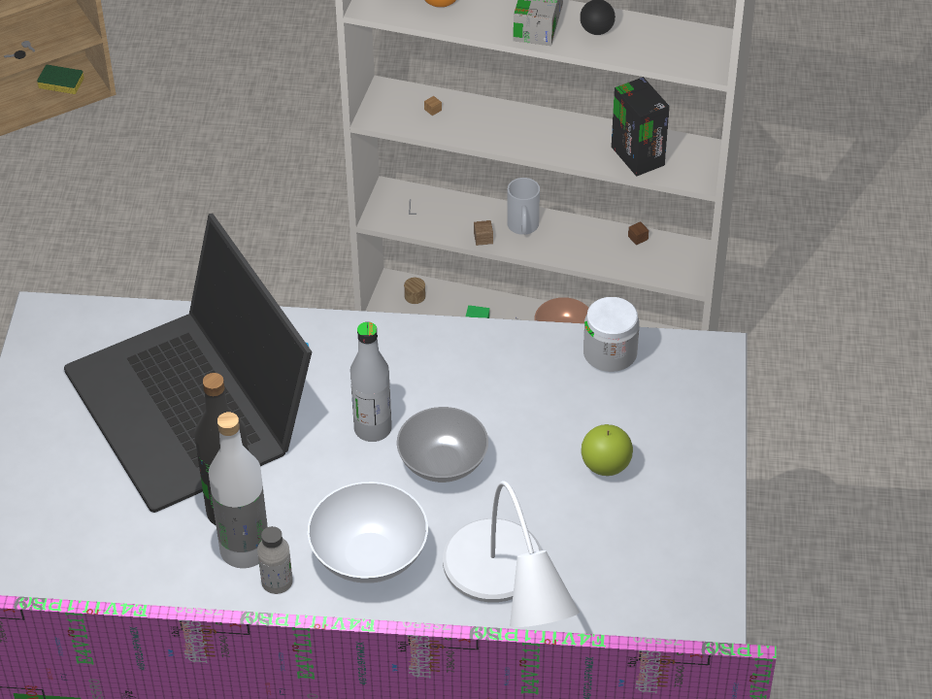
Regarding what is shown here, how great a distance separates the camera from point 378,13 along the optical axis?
4.293 metres

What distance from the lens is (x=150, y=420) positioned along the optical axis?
3.557m

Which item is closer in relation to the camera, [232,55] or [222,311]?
[222,311]

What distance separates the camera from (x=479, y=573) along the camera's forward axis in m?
3.347

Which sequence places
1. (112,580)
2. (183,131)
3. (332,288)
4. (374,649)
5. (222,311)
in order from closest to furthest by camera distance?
(374,649)
(112,580)
(222,311)
(332,288)
(183,131)

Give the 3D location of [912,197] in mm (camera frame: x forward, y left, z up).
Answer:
(5186, -1030, 351)

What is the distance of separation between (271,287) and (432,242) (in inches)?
19.56

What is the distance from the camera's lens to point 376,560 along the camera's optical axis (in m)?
3.381

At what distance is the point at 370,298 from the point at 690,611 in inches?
70.82

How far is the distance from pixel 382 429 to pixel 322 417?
110 millimetres

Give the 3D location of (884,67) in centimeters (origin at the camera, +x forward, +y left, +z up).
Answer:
(548.8, -102.3, 68.9)

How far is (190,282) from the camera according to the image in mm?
5019

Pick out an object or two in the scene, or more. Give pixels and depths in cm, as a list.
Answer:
- bowl [442, 444]: 353.1 cm
- bottle [275, 561]: 328.7 cm

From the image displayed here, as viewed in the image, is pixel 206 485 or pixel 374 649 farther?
pixel 206 485

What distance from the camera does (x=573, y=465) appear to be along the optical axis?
11.502ft

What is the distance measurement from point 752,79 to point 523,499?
2273 mm

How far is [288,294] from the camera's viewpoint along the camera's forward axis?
4.993 m

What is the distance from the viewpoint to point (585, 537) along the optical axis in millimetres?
3412
